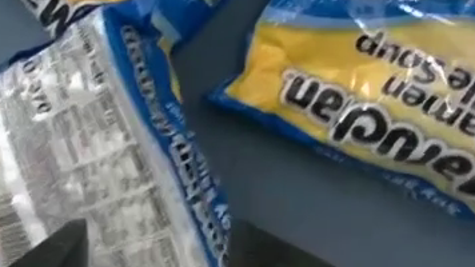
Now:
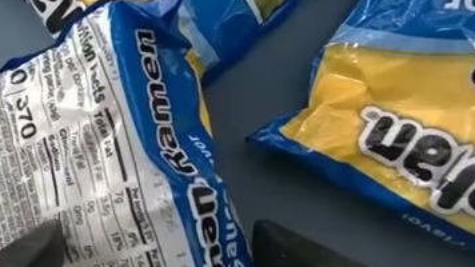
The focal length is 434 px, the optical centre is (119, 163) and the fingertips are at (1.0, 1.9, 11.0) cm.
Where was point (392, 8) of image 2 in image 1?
out of view
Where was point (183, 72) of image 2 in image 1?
[157, 54]
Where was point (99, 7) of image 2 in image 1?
[91, 11]
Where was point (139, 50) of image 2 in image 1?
[125, 42]
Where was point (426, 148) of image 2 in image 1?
[326, 99]
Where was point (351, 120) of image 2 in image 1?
[275, 80]
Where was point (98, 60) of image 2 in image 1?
[95, 52]
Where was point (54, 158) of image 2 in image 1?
[68, 127]
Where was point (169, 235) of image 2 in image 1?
[162, 176]
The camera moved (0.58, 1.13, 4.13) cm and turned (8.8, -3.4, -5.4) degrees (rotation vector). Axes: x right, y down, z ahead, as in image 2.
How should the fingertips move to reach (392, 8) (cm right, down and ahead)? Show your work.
In image 1: out of view, so can't triangulate
Depth by eye ≈ 11.2 cm
Right of the camera ≈ 7.2 cm
Down from the camera ≈ -4.0 cm
Offset = (right, down, depth) − fingertips = (7.2, -4.0, 11.2) − (1.0, 1.9, 11.0) = (6.2, -5.9, 0.2) cm
Would closing now pinch that exact spot? no
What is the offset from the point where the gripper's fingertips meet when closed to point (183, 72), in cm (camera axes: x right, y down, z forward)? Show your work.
In image 1: (157, 54)
Lens distortion: small
Without the rotation = (157, 54) rotated by (-8.8, 3.4, 5.4) degrees = (189, 127)
Parallax in y = 127 − 72 = 55 px
Pixels from centre = 127 − 163 = -36 px
Depth = (focal length × move down − pixels from centre × move ahead) / parallax = (434 × 1.13 − (-36) × 4.13) / 55 = (490.42 − (-148.68)) / 55 = 639.1 / 55 = 11.6 cm
Right of the camera = (x − centre x) × depth / focal length = (183 − 119) × 11.6 / 434 = 1.7 cm
Down from the camera = (y − centre y) × depth / focal length = (72 − 163) × 11.6 / 434 = -2.4 cm
Offset = (right, down, depth) − fingertips = (1.7, -2.4, 11.6) − (1.0, 1.9, 11.0) = (0.7, -4.3, 0.6) cm
Would closing now pinch that exact spot? no
